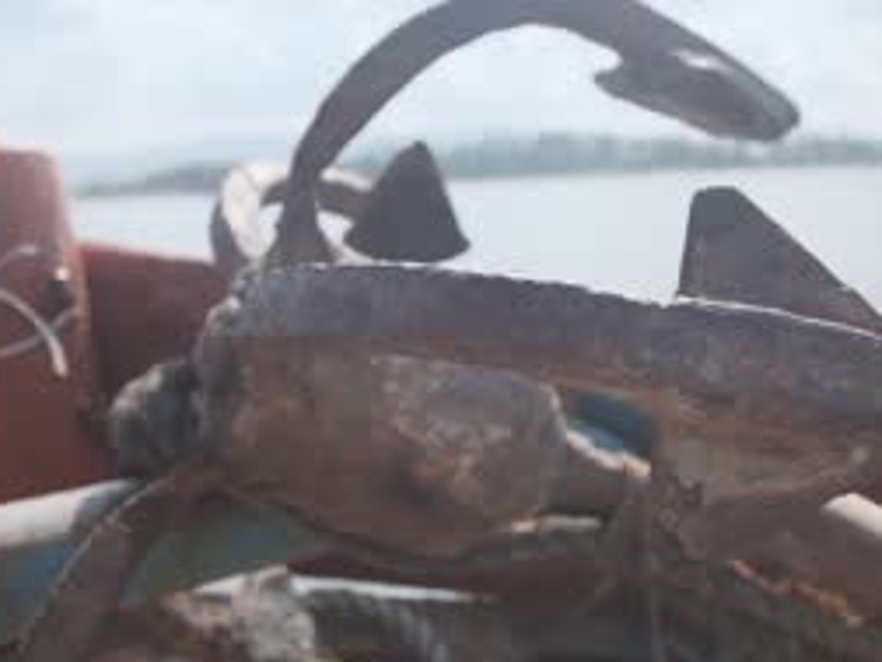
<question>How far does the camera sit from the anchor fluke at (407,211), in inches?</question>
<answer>56.5 in</answer>
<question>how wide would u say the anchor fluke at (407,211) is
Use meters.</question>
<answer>0.075 m</answer>
